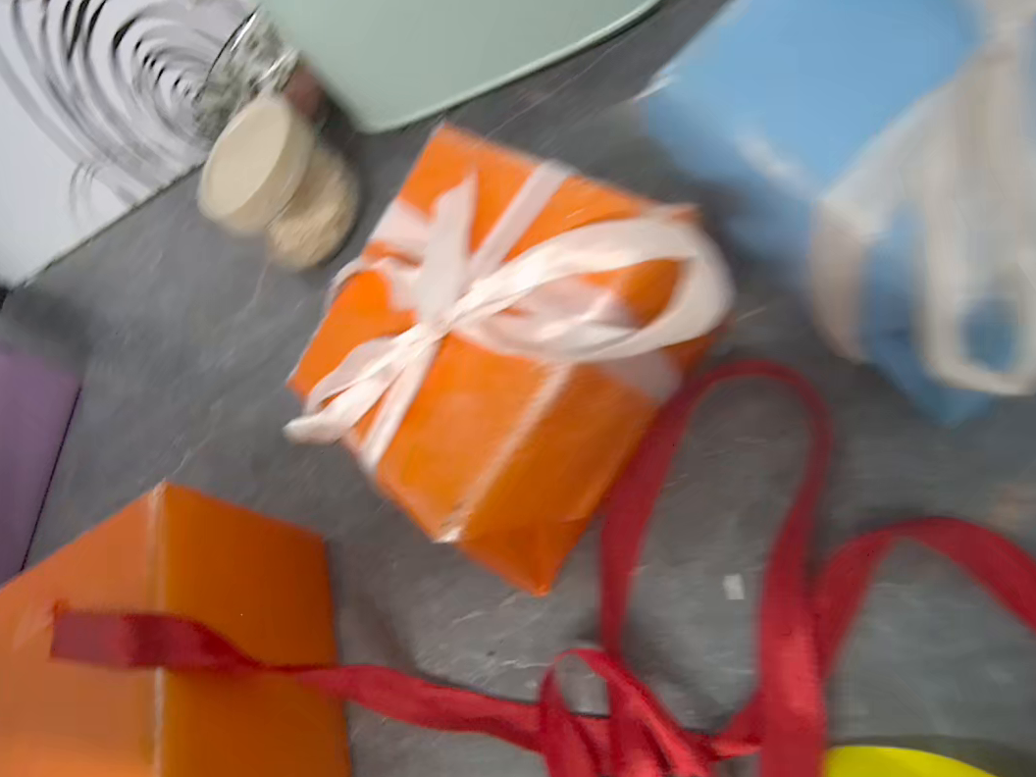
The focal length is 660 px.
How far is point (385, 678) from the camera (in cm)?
30.2
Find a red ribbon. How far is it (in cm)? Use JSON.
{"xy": [619, 754], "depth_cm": 24.8}
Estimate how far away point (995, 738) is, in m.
0.194
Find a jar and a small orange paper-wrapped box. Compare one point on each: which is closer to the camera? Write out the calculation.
Jar: pixel (279, 186), depth ~ 38.7 cm
Small orange paper-wrapped box: pixel (534, 297), depth ~ 23.1 cm
Compare the depths: 23.1 < 38.7
Answer: small orange paper-wrapped box
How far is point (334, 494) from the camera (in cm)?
38.1
